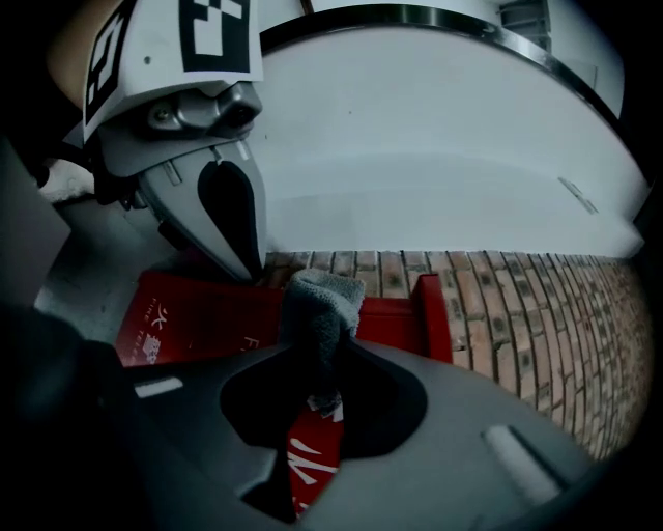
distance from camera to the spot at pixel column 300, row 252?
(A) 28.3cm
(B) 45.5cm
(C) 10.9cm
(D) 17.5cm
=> B
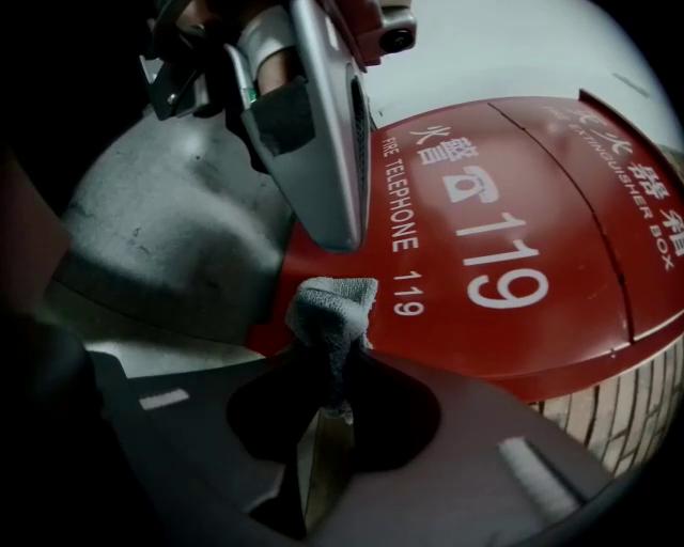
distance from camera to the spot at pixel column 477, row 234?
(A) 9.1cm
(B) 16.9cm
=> A
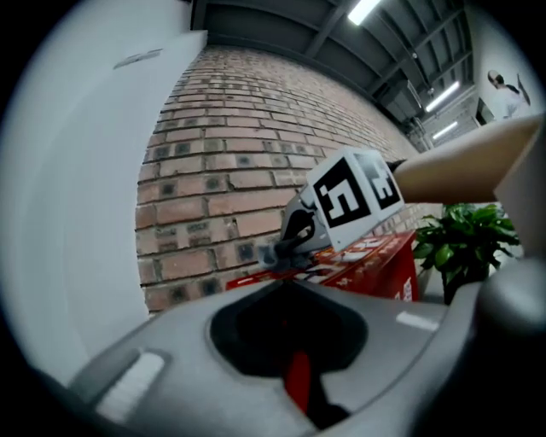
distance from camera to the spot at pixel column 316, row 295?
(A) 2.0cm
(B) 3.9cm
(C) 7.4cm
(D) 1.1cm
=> C
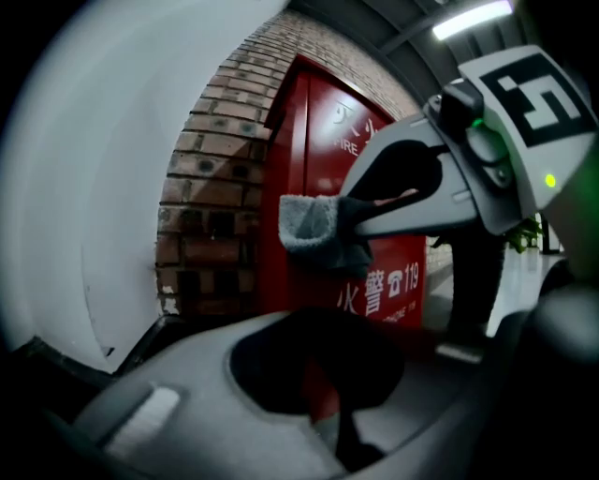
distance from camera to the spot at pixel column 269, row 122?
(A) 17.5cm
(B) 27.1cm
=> B
